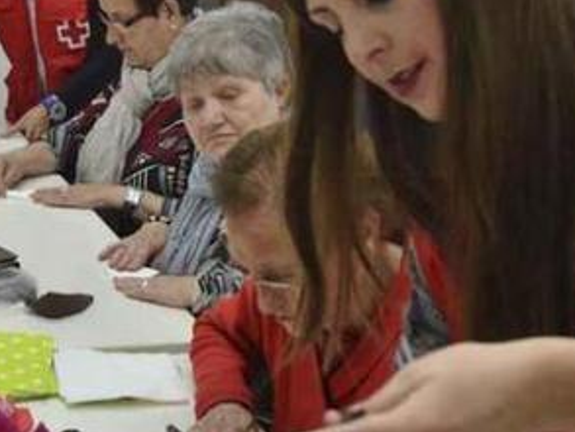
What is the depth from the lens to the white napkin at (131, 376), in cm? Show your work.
Edges: (56, 376), (188, 376)
Actual size across the line of sight ≈ 21.3 cm
Size in the image = 188 - 56 = 132 px
Focal length ≈ 1360 px
Distance from the camera = focal length * actual size / size in the image = 1360 * 21.3 / 132 = 219.5 cm
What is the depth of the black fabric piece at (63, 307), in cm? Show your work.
Edges: (26, 302), (92, 305)
Actual size across the line of sight ≈ 12.5 cm
Size in the image = sqrt((92 - 26)^2 + (305 - 302)^2) = 66 px
Distance from the camera = focal length * actual size / size in the image = 1360 * 12.5 / 66 = 257.6 cm
